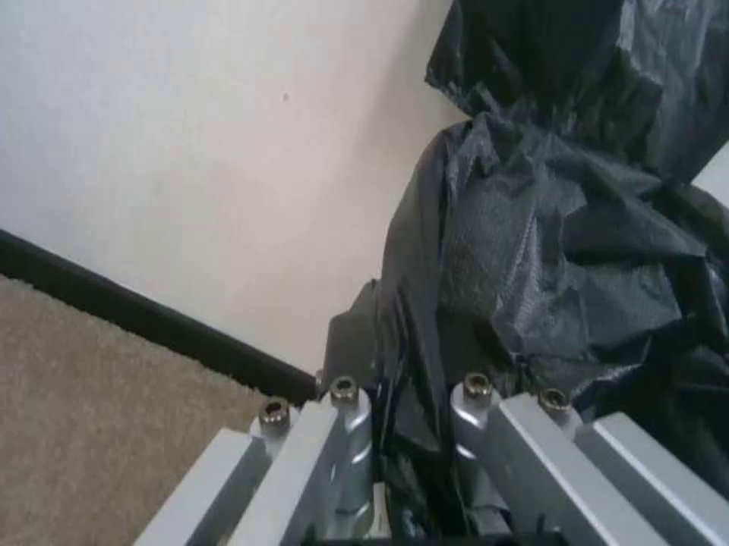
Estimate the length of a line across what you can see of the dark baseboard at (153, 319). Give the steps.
True span ≈ 4.7 cm
Opposite edges: (145, 338), (160, 305)
Span in the image = √((160 - 145)² + (338 - 305)²) = 36 px
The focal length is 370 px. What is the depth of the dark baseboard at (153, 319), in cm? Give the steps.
Depth = focal length × true span / span in the image = 370 × 4.7 / 36 = 48.3 cm
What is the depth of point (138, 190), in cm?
43.1
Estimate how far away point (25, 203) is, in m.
0.442
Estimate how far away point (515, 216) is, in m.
0.133
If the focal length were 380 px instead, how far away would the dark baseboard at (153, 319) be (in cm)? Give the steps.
Depth = focal length × true span / span in the image = 380 × 4.7 / 36 = 49.6 cm
